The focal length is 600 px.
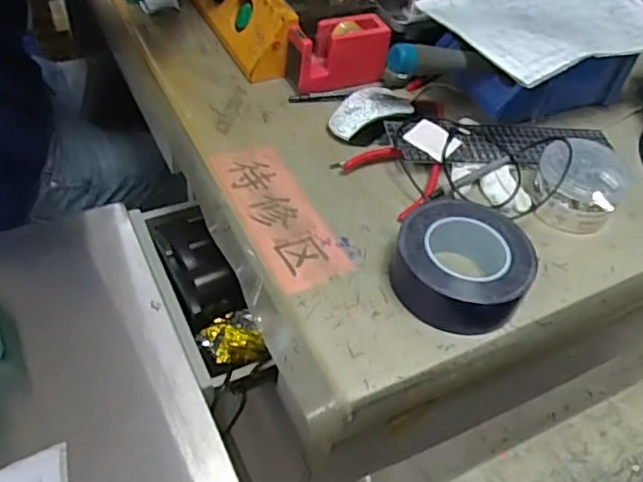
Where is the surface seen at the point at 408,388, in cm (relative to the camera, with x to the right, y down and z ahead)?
(7.8, 13.2, 53.4)

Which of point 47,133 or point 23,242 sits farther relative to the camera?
point 47,133

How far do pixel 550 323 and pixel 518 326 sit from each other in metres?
0.039

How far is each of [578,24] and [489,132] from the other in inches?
7.14

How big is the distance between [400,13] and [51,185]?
1.944 ft

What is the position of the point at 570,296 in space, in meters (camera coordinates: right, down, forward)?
(0.252, 0.057, 0.604)

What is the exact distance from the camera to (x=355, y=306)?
570 millimetres

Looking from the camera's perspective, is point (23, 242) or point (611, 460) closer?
point (611, 460)

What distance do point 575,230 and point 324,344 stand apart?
332mm

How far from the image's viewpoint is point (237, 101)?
2.516ft

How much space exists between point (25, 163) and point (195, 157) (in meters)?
0.404

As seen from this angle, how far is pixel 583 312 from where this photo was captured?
0.616m

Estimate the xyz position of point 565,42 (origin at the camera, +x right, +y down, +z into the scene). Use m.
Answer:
(0.282, -0.229, 0.689)

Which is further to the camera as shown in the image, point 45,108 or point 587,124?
point 45,108

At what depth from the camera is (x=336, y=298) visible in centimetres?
57.5

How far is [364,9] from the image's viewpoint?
0.806 meters

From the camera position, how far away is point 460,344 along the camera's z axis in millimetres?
552

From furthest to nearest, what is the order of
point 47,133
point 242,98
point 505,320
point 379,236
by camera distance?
point 47,133 → point 242,98 → point 379,236 → point 505,320

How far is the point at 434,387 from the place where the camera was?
556 mm

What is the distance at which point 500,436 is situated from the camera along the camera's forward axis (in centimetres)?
51.0

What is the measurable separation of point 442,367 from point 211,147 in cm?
36.0

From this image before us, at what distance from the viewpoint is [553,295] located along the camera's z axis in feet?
1.978

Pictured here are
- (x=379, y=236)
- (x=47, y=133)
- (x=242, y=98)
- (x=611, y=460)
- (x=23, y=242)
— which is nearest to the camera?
(x=611, y=460)
